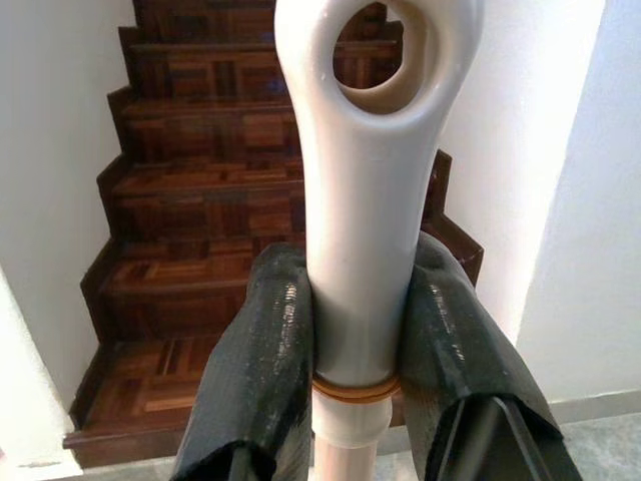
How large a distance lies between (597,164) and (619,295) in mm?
311

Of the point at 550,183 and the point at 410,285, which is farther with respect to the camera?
the point at 550,183

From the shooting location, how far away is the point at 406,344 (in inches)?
3.10

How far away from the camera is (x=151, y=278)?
0.957m

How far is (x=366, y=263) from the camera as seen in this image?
0.233ft

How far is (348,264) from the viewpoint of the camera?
0.234ft

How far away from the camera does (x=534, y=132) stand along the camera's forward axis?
72.8 centimetres

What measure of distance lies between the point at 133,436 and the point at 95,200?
52.9 cm

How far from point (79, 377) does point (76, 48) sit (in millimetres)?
712

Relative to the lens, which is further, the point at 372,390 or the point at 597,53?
the point at 597,53

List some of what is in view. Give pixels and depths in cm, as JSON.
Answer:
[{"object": "cream broom handle", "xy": [356, 252], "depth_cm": 7.0}]

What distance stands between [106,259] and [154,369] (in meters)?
0.289

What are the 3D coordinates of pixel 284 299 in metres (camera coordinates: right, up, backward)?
(-0.007, -0.011, -0.070)

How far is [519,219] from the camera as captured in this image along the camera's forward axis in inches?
31.12

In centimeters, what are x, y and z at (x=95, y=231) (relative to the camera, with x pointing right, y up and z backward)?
(-52.8, 1.3, -94.1)

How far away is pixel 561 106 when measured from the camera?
2.166 feet

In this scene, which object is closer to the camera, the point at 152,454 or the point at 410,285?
the point at 410,285

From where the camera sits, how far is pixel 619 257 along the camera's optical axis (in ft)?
2.539
